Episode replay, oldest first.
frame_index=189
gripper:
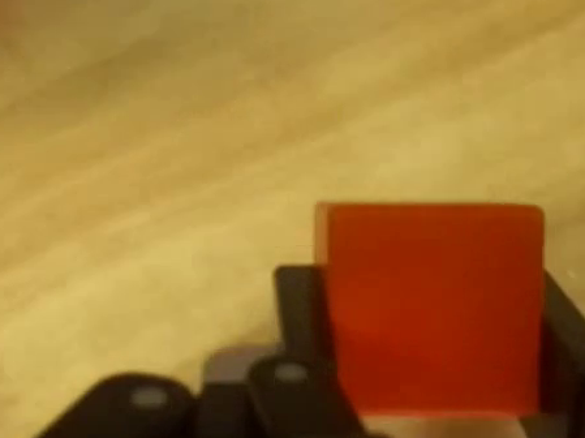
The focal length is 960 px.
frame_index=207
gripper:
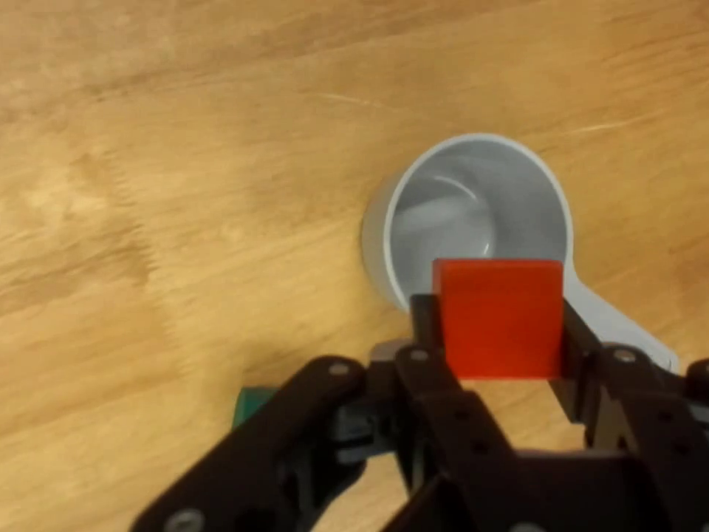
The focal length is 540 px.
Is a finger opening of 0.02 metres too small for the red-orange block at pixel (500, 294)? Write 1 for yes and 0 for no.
1
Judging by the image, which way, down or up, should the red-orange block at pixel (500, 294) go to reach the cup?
up
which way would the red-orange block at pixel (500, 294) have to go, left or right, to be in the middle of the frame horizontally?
left
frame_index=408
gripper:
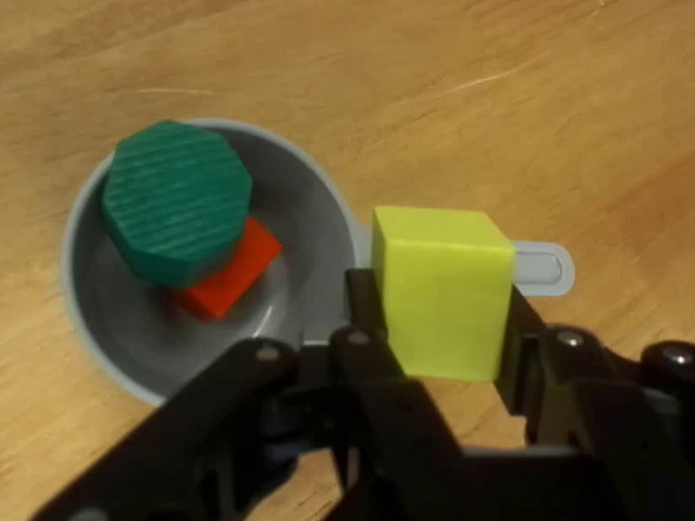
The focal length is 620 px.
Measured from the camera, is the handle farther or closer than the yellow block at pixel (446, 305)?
farther
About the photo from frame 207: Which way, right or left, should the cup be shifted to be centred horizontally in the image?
left
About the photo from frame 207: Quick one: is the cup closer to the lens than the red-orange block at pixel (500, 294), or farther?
farther
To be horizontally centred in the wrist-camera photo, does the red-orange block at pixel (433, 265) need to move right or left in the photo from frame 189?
left
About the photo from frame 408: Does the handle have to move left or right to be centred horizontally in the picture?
left
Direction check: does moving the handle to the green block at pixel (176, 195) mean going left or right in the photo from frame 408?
left
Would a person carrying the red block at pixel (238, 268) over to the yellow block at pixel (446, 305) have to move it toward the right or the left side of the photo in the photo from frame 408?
right
